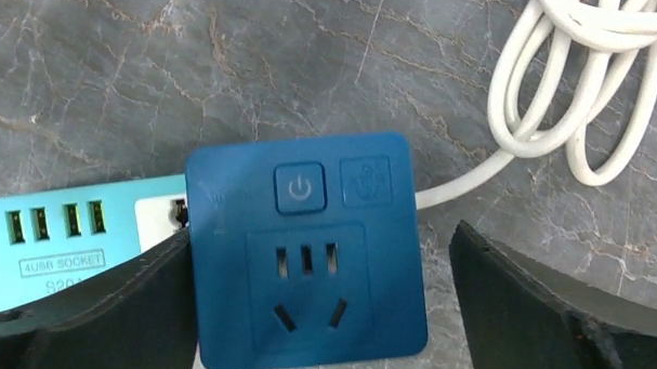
The teal power strip at (56, 234) sideways from the fingers: how far, in inches? -> 4.1 inches left.
gap between jaw tips and the dark blue plug block at (305, 232), in inches? -> 1.2 inches.
how far is the teal power strip at (56, 234) in front of gripper along the direction its pointing
(in inches) -> 0.5 inches.
